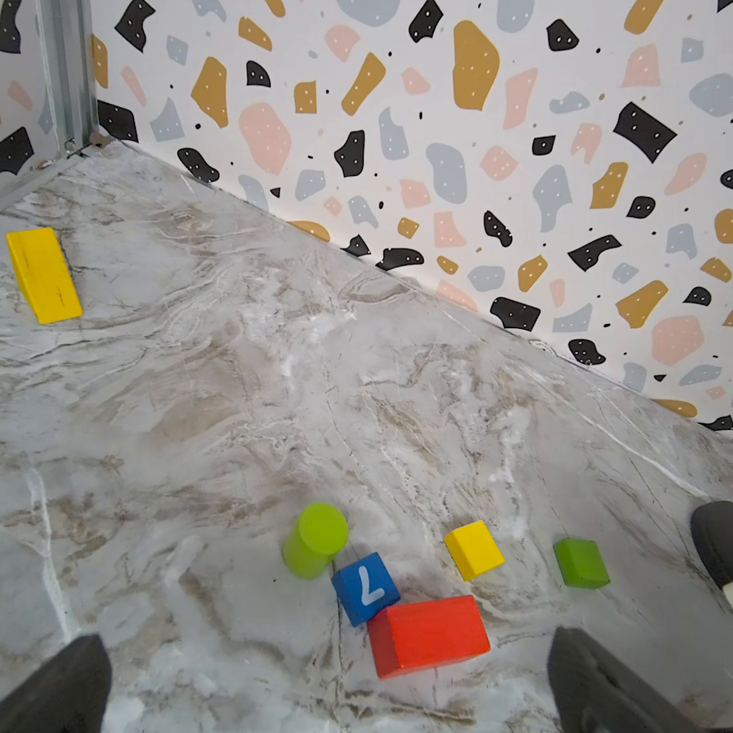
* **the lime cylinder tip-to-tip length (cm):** 4.4
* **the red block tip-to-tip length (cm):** 6.6
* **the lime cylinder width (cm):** 2.7
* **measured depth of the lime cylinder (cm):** 25.1
